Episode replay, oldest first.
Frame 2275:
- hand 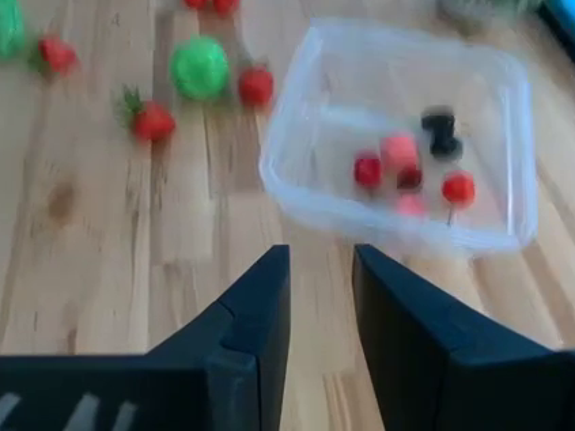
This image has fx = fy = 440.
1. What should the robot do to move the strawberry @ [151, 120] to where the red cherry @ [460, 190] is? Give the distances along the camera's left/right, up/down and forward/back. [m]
right by 0.235, then down by 0.055, then back by 0.014
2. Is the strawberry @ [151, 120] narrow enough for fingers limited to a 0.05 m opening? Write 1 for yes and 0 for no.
1
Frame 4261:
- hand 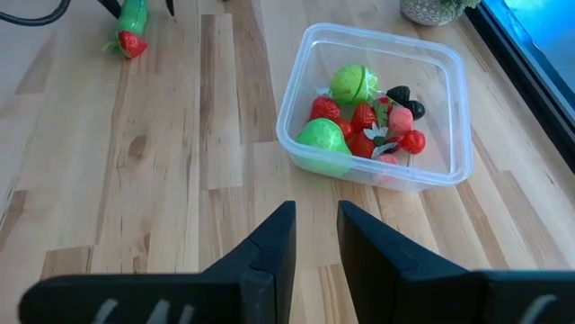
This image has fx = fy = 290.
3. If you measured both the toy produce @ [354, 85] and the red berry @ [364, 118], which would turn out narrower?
red berry
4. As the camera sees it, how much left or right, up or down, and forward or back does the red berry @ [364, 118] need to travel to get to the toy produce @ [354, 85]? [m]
left by 0.009, then up by 0.036, then forward by 0.008
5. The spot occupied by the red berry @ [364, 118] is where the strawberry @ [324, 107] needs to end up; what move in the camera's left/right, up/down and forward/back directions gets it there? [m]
right by 0.040, then down by 0.014, then back by 0.012
